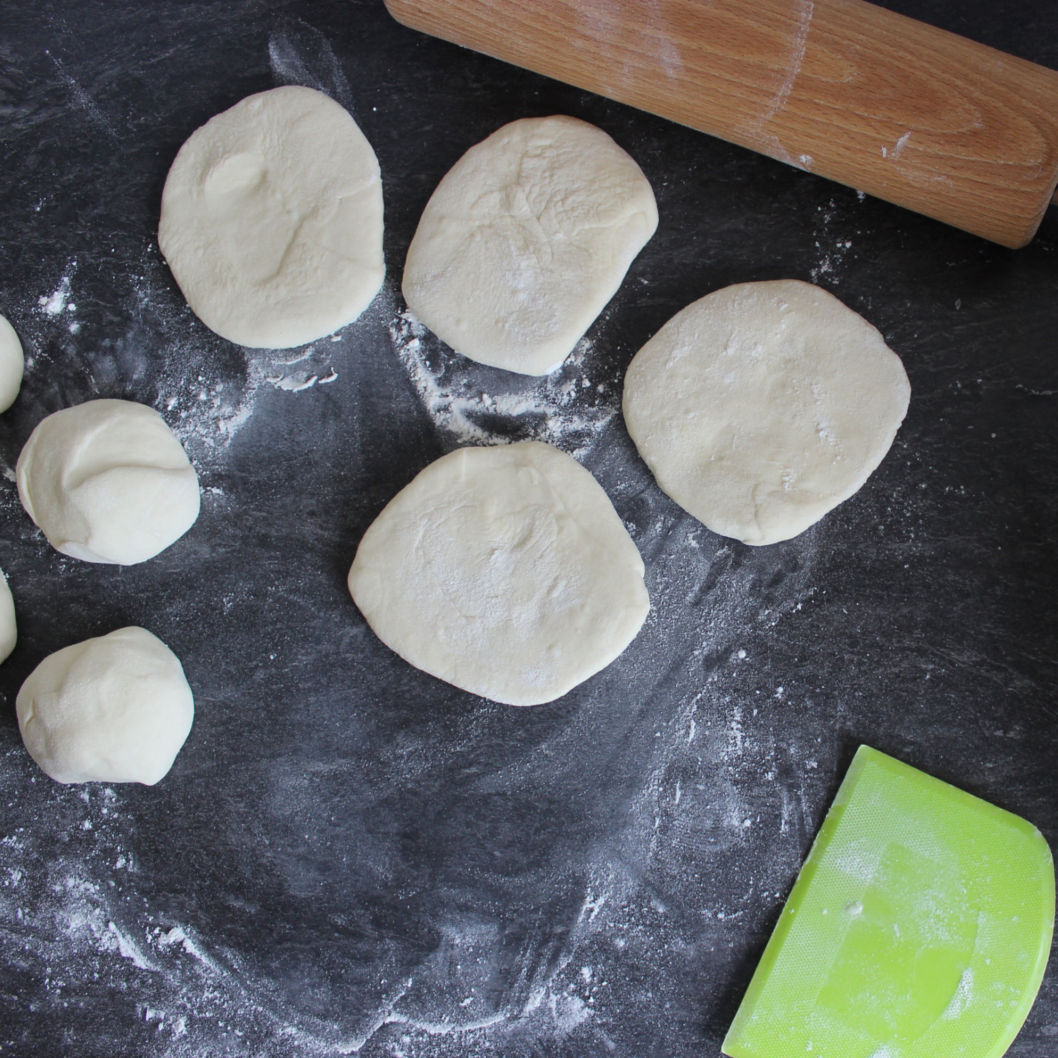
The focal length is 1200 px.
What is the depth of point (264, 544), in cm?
42.9
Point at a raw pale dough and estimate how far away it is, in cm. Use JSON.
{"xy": [502, 575], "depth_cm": 41.0}
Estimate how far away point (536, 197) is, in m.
0.41
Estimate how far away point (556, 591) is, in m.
0.41
